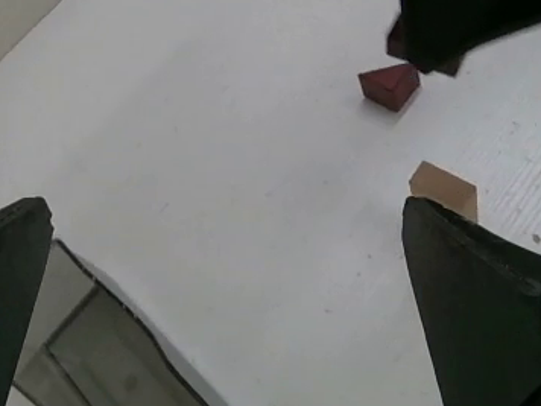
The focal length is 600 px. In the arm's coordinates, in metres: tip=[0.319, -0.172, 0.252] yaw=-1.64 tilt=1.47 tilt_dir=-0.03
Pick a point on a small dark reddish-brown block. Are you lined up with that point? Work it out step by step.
Small dark reddish-brown block: at (389, 87)
Spot straight below the gripper: (377, 386)
Gap right in the picture: about 0.037 m
Gap up in the picture: about 0.181 m
Picture right, in the arm's axes = (cos(yaw), sin(yaw)) = (cos(-1.64), sin(-1.64)) = (-0.069, -0.998)
Picture up, in the arm's axes = (-sin(yaw), cos(yaw)) = (0.998, -0.069)
Move = gap right * picture right + gap up * picture up = 0.037 * (-0.069, -0.998) + 0.181 * (0.998, -0.069) = (0.178, -0.049) m
Goal = tip + move = (0.319, -0.172) + (0.178, -0.049) = (0.497, -0.221) m
Length of the move = sqrt(0.178^2 + (-0.049)^2) = 0.185 m
Lined up (within 0.02 m)? 0.185 >= 0.02, so no
